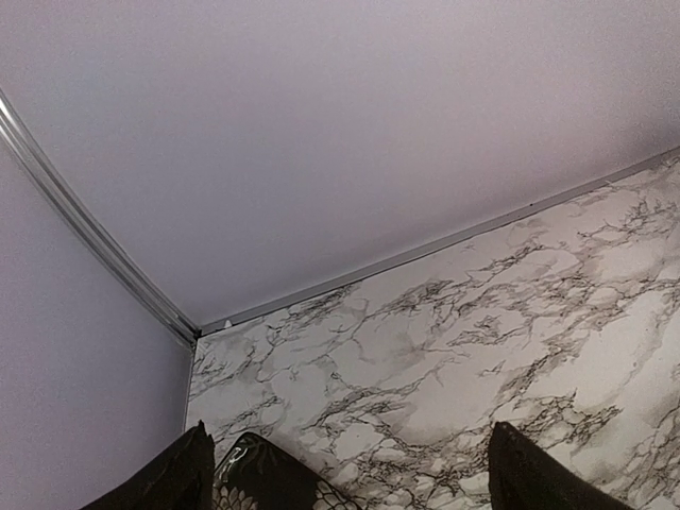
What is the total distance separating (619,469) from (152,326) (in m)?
0.685

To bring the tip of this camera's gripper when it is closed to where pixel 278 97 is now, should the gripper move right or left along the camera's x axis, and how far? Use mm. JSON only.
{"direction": "left", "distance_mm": 83}

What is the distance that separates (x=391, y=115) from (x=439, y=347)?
0.296 meters

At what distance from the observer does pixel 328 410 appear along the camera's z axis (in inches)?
16.23

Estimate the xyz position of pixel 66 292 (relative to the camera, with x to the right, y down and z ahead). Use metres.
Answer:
(-0.394, 0.043, 0.398)

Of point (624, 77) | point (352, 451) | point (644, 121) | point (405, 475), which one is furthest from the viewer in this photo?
point (644, 121)

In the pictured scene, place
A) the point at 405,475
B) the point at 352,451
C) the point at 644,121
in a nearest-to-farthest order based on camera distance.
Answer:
the point at 405,475 < the point at 352,451 < the point at 644,121

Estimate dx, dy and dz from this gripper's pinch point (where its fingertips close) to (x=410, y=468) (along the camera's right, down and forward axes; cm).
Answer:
(6.5, 16.0, 23.4)

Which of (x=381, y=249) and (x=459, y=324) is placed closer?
(x=459, y=324)

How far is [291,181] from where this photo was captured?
47.4cm

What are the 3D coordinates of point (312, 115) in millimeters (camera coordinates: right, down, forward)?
(-42, -182, 418)

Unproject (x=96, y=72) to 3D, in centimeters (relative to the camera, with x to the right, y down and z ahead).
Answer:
(-31.5, -23.8, 33.2)

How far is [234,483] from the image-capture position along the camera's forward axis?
36.4cm

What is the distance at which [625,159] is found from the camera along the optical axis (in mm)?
493

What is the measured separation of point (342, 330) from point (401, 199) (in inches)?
8.10

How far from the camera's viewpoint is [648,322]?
31.5 cm

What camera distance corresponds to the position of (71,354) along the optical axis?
1.215 ft

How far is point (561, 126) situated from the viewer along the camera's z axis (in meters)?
0.452

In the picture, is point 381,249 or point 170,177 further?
point 381,249

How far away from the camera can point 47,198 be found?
0.398 m

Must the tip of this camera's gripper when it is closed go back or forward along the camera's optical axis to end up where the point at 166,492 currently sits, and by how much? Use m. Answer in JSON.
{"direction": "back", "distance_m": 0.029}

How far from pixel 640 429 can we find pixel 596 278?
0.663ft

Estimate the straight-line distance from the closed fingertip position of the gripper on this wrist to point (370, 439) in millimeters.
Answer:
310

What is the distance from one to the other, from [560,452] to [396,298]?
11.63 inches

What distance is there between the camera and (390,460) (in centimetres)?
34.1

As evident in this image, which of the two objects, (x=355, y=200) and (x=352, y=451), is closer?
(x=352, y=451)

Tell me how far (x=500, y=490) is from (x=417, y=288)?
16.55 inches
